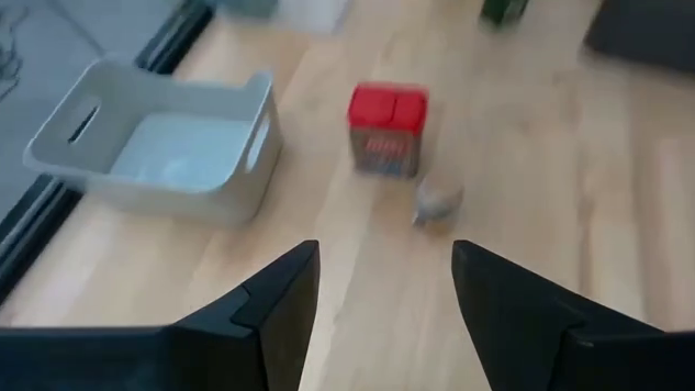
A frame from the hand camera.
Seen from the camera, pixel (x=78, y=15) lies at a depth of 202.9 centimetres.
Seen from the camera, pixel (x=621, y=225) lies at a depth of 31.3 centimetres.
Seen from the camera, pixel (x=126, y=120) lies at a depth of 39.6 centimetres.
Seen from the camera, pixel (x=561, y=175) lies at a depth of 34.3 centimetres.
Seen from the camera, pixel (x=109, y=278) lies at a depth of 32.8 centimetres.
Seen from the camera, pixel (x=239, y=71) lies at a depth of 45.2 centimetres.
